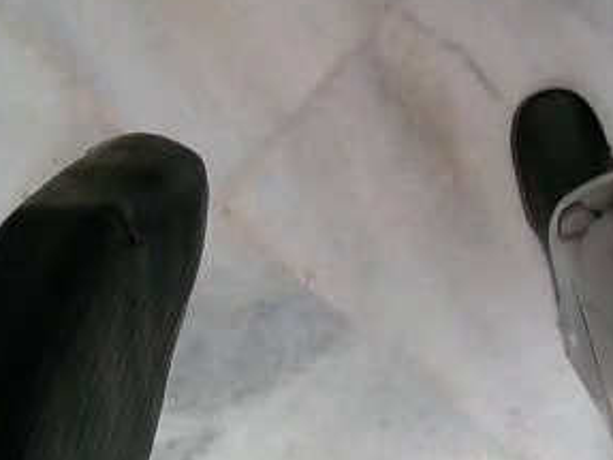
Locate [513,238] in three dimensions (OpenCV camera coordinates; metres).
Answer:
(0.152, 0.007, 0.628)

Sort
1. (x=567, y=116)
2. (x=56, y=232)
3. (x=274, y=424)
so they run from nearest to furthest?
(x=56, y=232) < (x=567, y=116) < (x=274, y=424)

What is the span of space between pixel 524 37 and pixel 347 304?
0.773 ft

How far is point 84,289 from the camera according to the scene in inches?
2.85

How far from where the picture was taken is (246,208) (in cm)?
65.5

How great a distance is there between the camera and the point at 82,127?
66.4 centimetres

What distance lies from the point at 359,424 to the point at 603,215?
38.0 centimetres

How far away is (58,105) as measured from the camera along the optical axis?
0.66 meters

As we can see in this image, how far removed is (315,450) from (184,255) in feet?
1.99

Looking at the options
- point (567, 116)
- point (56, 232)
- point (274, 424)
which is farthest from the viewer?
point (274, 424)

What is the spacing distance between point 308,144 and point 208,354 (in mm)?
175

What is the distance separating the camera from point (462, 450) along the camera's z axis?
66.4 centimetres

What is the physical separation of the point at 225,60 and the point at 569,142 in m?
0.25

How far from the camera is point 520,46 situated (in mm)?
601

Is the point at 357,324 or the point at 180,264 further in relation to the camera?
the point at 357,324

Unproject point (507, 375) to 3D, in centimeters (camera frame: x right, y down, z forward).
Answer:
(15.0, 10.8, 64.7)

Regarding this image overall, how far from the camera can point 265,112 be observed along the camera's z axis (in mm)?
640

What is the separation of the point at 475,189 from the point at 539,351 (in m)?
0.13

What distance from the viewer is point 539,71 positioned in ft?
1.98

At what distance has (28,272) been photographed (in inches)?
2.84

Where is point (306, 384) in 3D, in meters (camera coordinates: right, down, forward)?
(0.002, 0.114, 0.673)

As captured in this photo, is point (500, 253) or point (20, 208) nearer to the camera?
point (20, 208)

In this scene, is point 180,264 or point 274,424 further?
point 274,424
